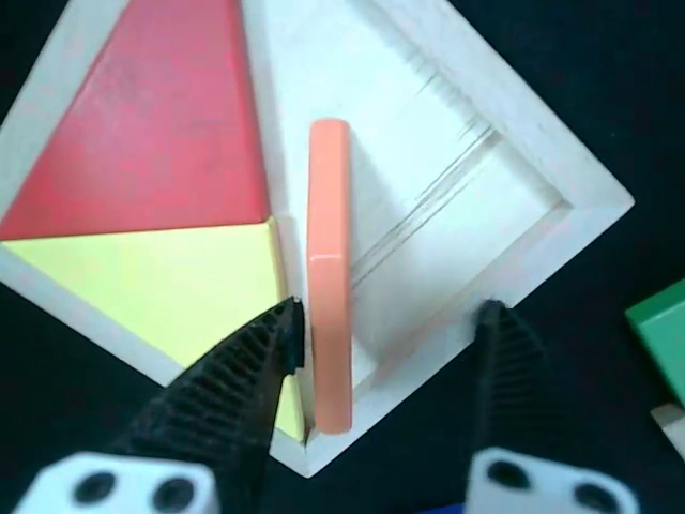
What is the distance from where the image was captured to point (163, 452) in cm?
8.1

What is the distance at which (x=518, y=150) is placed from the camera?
0.115 meters

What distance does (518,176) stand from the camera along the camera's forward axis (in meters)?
0.121

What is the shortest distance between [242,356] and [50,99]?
72 mm

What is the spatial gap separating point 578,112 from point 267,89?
0.241 feet

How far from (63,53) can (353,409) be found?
0.117 m

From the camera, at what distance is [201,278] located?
0.128 metres

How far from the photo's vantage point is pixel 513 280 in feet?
0.421

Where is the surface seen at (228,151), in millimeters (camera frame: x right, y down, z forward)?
(-25, -23, 114)

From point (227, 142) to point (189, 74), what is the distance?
16mm

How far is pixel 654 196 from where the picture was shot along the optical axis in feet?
0.403

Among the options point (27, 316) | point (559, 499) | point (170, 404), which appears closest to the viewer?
point (559, 499)

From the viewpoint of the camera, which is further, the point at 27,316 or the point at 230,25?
the point at 27,316

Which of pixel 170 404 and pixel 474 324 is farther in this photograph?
pixel 474 324

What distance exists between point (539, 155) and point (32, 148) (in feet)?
0.390

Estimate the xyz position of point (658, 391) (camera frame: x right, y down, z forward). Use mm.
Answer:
(97, 43, 146)

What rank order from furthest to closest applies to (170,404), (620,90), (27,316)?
1. (27,316)
2. (620,90)
3. (170,404)

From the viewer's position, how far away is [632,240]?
0.419 feet

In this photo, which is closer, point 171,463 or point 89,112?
point 171,463

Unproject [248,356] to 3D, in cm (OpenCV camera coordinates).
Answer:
(-1.9, 2.3, 10.5)

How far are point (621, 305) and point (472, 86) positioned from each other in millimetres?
76

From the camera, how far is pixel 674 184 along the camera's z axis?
12.2cm

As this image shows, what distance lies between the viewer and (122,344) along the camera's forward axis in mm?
137
